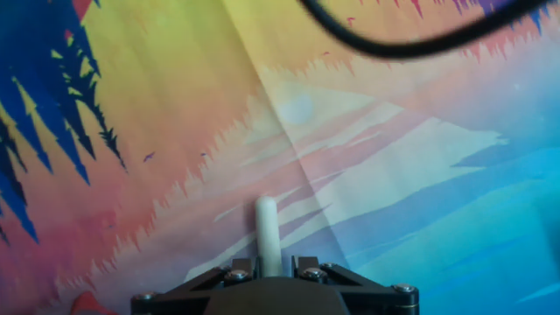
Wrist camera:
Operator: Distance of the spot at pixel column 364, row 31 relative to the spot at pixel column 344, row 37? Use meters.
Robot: 0.015 meters.
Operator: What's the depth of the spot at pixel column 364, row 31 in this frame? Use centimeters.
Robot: 26.9 centimeters.
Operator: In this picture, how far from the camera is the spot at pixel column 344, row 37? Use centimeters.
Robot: 26.8 centimeters.
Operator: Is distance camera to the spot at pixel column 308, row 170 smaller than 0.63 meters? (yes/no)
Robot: Yes.
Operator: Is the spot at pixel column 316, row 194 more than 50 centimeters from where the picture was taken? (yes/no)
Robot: No.
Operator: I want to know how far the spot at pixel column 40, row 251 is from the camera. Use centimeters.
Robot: 25.1 centimeters.
